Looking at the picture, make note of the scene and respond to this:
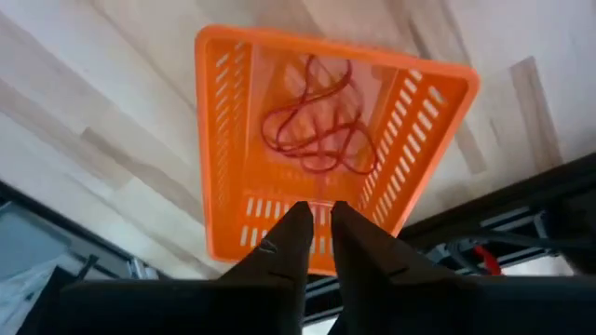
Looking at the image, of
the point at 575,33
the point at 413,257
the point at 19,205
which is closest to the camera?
the point at 413,257

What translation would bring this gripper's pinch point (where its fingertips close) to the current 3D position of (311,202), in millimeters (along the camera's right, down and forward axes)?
(1, 11, 130)

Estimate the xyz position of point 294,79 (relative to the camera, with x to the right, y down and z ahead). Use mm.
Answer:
(-1, -51, 181)

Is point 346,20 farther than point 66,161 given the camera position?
No

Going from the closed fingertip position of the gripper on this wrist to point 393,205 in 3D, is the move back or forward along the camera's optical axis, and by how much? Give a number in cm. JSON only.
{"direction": "forward", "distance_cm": 6.7}

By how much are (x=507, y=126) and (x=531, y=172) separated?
0.048m

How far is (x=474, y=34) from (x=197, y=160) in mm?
193

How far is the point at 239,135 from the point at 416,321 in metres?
0.159

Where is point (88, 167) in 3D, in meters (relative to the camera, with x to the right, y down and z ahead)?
(-0.166, 0.001, 0.240)

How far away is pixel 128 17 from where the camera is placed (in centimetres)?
16.7

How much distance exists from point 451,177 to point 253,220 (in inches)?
5.83

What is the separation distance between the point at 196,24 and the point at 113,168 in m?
0.141

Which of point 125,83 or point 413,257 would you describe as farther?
point 125,83

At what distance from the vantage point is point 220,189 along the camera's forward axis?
6.99 inches

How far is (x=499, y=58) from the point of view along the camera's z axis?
0.165 metres

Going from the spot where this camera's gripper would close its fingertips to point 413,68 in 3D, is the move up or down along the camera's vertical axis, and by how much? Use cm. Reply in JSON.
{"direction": "up", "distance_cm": 5.6}

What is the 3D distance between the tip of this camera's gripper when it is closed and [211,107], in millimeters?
70

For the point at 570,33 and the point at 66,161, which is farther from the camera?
the point at 66,161

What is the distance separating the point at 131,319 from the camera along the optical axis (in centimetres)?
3.4

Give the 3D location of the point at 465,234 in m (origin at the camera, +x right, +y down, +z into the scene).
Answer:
(0.126, 0.052, 0.225)

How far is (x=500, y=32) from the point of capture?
0.157m

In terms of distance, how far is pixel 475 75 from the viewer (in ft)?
0.383

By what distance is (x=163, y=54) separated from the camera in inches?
7.02

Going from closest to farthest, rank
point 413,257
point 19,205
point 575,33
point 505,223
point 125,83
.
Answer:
point 413,257 → point 575,33 → point 125,83 → point 505,223 → point 19,205

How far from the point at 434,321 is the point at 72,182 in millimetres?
295

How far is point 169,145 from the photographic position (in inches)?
8.67

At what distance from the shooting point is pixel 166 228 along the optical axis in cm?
28.1
